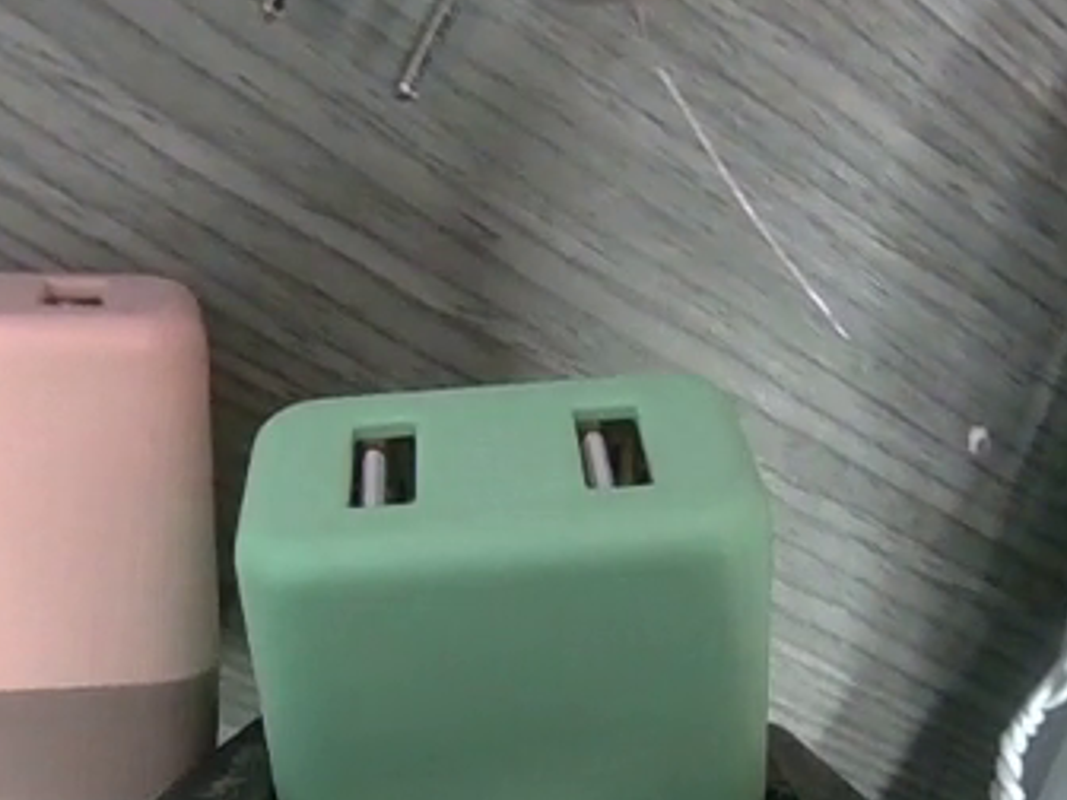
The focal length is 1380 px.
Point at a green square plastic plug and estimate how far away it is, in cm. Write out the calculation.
Position in the image: (506, 538)
Endpoints: (262, 688), (766, 645)
Span in pixels = sqrt((766 - 262)^2 + (688 - 645)^2) = 506 px
Physical span: about 4.0 cm
Distance from the camera = focal length * physical span / span in pixels = 1380 * 4.0 / 506 = 10.9 cm
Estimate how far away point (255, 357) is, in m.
0.14
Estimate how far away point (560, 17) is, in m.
0.13
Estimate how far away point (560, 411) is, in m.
0.12
